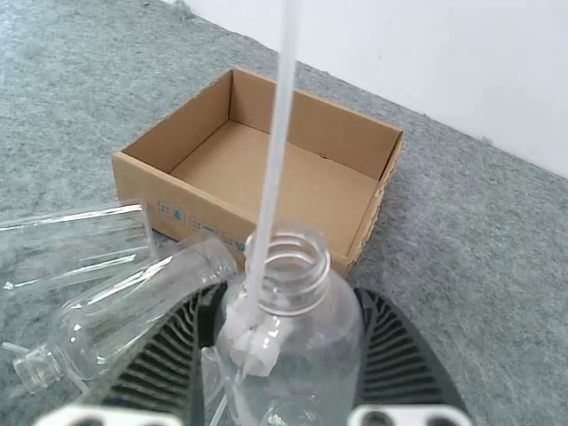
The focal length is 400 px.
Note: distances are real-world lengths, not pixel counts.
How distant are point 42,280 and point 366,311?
21.2cm

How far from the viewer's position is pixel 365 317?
110 mm

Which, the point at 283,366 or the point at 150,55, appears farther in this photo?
the point at 150,55

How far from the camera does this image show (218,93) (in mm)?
342

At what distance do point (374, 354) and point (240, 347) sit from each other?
3.4cm

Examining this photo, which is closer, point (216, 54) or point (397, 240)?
point (397, 240)

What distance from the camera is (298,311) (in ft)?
0.33

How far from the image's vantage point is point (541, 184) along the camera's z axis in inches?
15.89

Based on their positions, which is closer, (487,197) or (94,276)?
(94,276)

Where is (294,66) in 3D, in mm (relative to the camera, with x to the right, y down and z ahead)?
(2, -175, 475)

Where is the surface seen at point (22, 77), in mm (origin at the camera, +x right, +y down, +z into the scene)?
(-254, -128, 376)

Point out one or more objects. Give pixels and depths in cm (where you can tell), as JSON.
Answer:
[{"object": "clear bottle", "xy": [293, 336]}, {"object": "tube", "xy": [272, 142], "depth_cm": 35.6}, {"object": "open box", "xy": [306, 134], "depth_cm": 35.9}]

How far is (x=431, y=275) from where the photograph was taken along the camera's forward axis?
29.5 centimetres

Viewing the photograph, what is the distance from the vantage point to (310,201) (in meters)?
0.32

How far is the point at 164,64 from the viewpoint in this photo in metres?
0.44

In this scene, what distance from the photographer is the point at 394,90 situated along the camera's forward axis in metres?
0.46

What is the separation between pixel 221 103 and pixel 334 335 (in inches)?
11.47

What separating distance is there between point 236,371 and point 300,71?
43.4 centimetres
